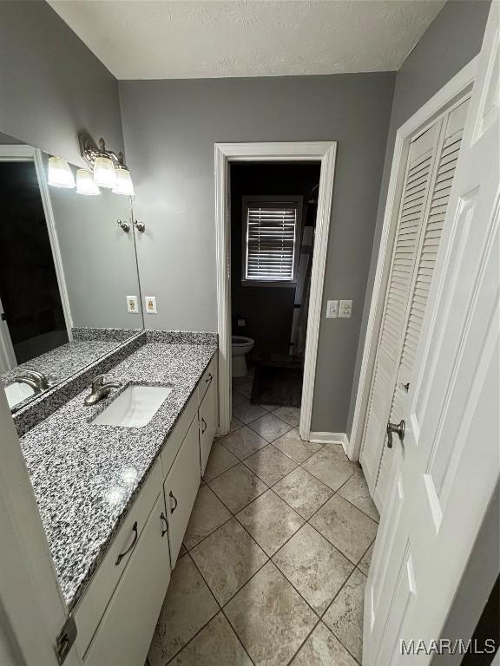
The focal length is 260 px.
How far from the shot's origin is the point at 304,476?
1.80 meters

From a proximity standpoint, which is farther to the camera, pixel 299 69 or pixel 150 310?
pixel 150 310

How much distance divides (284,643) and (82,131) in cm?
249

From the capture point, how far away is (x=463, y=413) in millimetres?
481

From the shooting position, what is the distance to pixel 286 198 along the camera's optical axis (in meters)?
3.20

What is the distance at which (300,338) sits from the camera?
3.38m

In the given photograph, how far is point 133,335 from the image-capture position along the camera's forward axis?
5.92 feet

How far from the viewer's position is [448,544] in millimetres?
458

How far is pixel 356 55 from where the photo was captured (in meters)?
1.28

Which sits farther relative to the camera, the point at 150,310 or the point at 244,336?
the point at 244,336

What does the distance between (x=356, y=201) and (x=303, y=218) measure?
70.4 inches

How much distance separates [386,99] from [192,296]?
1.60 m

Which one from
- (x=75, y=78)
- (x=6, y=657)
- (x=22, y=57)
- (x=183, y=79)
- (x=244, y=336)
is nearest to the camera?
(x=6, y=657)

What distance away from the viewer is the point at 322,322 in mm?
1818

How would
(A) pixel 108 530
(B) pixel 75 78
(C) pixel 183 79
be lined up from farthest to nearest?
1. (C) pixel 183 79
2. (B) pixel 75 78
3. (A) pixel 108 530

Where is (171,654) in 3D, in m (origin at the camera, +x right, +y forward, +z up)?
(-0.30, 1.00, -1.25)

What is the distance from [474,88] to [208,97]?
1.42m

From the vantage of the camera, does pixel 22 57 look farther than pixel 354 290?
No

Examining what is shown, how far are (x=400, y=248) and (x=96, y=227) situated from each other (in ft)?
5.62

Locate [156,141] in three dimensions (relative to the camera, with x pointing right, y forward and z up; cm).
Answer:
(-57, 157, 116)

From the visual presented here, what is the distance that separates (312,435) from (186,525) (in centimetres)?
115

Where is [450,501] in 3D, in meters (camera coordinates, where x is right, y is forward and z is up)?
(0.37, 0.48, -0.31)

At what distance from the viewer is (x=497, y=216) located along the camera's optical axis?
1.44ft
